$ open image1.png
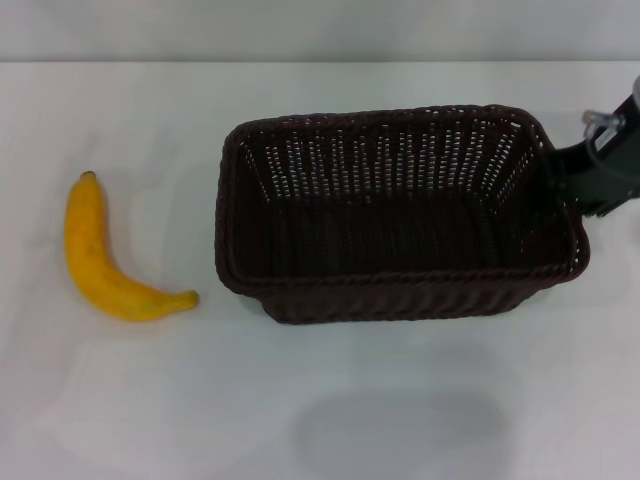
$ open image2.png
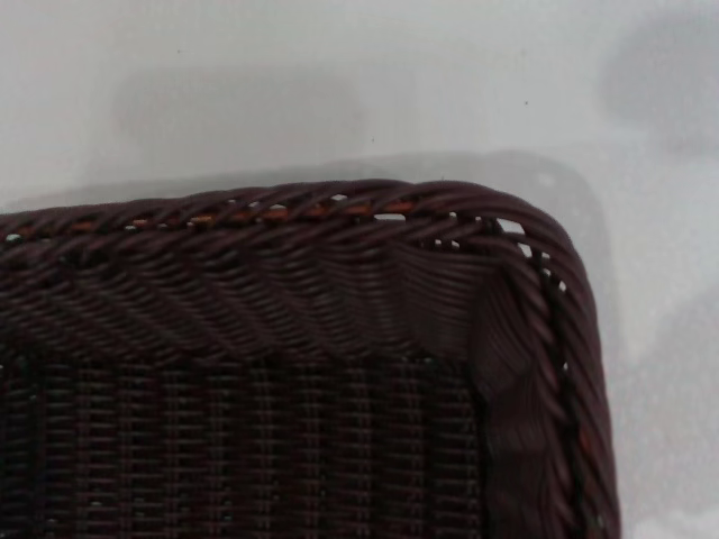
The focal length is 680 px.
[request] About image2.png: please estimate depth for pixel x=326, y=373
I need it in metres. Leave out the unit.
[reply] 0.285
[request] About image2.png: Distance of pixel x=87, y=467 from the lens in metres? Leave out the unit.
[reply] 0.293
